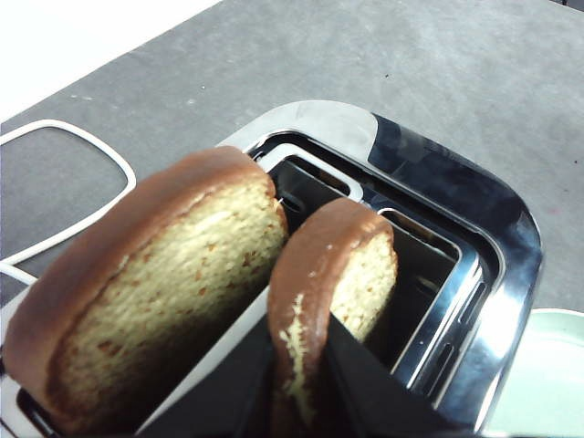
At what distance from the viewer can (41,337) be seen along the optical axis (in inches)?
4.29

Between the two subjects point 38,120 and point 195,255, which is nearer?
point 195,255

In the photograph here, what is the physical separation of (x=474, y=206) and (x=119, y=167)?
364mm

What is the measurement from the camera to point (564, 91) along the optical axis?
1.848 feet

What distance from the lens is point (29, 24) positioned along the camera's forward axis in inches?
17.24

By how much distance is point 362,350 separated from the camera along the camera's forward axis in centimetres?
9.3

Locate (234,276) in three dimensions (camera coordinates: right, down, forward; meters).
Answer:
(-0.025, 0.022, 0.164)

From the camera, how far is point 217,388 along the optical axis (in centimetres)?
7.9

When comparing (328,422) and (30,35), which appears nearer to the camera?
(328,422)

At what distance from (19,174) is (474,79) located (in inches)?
21.98

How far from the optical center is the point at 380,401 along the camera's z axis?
74mm

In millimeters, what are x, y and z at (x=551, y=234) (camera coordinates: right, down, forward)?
(252, 15, 415)

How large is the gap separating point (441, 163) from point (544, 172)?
0.339 meters

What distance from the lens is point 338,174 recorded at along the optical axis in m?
0.192

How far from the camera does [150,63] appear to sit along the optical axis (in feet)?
1.785

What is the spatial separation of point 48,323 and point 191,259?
4.3cm

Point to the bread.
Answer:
(333, 292)

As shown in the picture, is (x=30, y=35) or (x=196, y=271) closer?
(x=196, y=271)
